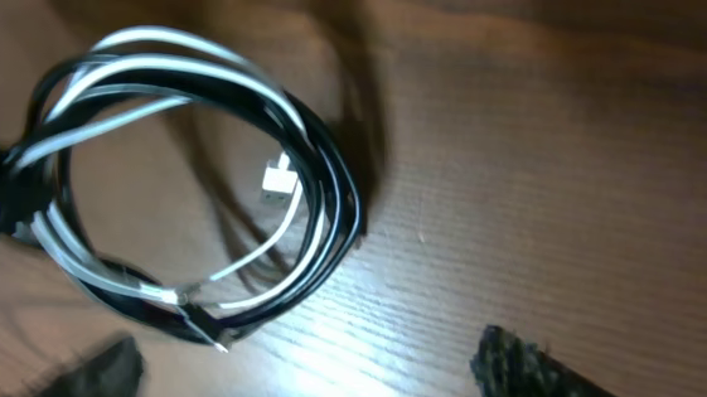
Question: Relative to the gripper, is the small white plug on the left? (yes/no)
Answer: yes

Question: Tell me how much farther the gripper must advance to line up with the small white plug. Round it.
Answer: 5 inches

